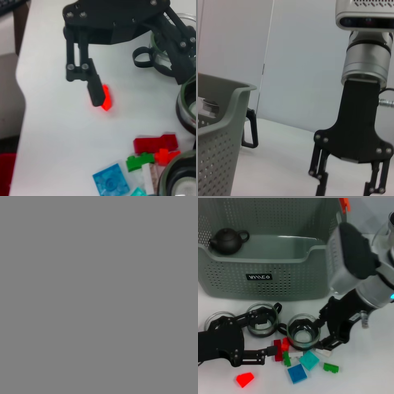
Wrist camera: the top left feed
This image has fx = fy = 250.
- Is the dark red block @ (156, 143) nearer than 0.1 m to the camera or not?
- Nope
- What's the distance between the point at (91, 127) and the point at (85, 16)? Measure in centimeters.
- 14.9 cm
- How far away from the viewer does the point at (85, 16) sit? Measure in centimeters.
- 19.6 cm
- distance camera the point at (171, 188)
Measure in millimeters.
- 260 mm
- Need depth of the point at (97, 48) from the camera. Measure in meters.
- 0.365 m
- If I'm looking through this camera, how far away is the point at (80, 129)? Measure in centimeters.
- 30.7 cm
